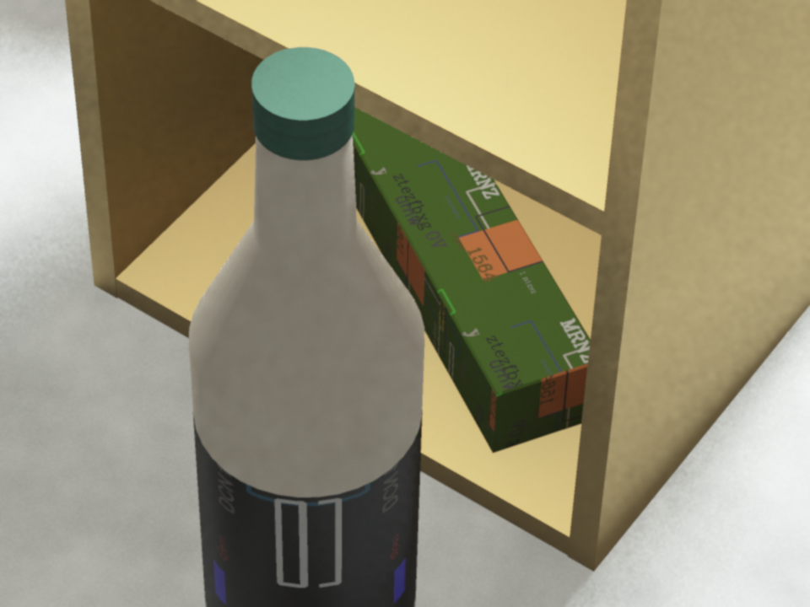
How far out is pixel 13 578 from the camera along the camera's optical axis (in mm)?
1068

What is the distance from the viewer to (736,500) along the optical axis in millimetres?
1098

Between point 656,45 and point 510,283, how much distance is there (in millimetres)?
254

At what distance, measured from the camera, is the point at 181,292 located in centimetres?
114.6

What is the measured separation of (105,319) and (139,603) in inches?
5.57

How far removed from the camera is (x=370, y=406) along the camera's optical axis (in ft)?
2.904

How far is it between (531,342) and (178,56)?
180 mm

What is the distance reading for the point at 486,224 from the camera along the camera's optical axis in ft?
3.684

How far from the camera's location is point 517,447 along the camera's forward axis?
1098 mm

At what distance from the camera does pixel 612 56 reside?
97.7 centimetres

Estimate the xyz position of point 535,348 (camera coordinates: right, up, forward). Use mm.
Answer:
(50, -17, 1082)

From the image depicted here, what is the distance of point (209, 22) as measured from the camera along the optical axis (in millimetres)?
995

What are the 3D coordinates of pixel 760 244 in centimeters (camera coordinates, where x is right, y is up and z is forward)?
(13.4, 2.2, 105.9)

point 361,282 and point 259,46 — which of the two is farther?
point 259,46

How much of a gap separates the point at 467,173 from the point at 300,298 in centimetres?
28.9

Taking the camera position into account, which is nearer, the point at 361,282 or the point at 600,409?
the point at 361,282

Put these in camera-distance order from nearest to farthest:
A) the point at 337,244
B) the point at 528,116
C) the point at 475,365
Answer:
the point at 337,244, the point at 528,116, the point at 475,365
